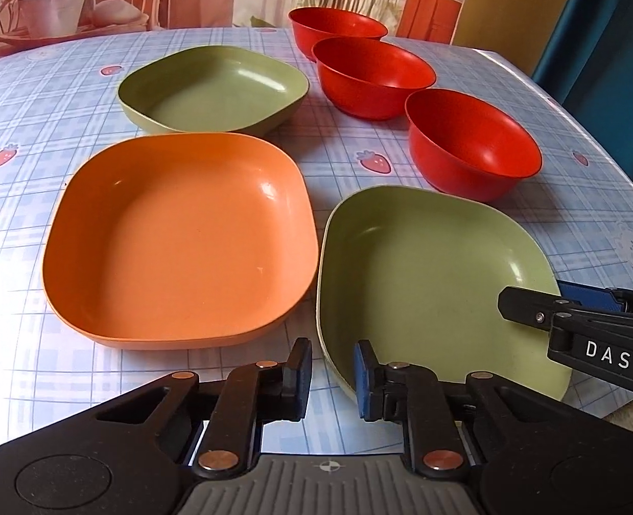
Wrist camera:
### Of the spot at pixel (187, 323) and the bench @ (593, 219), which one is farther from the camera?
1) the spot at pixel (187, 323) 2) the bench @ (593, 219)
2)

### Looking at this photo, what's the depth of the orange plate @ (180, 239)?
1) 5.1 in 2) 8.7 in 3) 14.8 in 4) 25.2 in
2)

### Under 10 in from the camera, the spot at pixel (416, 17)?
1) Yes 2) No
2)

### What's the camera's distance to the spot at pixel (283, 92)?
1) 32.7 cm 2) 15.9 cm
1)

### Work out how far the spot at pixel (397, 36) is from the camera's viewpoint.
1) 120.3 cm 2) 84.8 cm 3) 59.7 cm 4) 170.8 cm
3)

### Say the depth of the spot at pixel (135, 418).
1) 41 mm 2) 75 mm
2)

